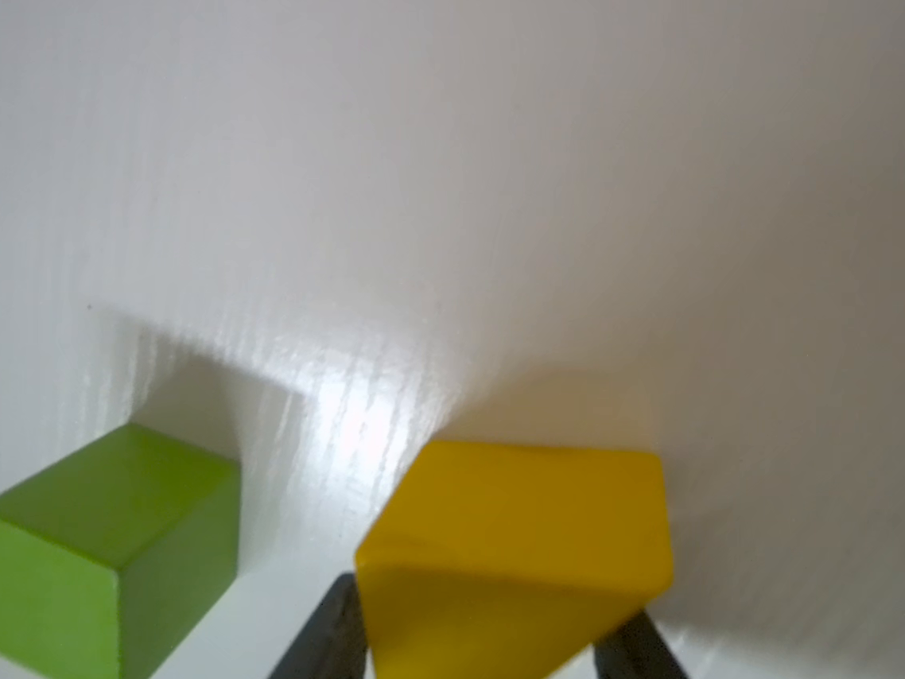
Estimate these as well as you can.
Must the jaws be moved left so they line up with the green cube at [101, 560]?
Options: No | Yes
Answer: Yes
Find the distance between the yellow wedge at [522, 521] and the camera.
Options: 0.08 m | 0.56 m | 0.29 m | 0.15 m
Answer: 0.08 m
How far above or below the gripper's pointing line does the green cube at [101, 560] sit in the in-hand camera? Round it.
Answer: Up by 0.01 m
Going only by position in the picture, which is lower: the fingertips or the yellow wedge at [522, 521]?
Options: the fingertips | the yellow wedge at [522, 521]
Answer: the fingertips
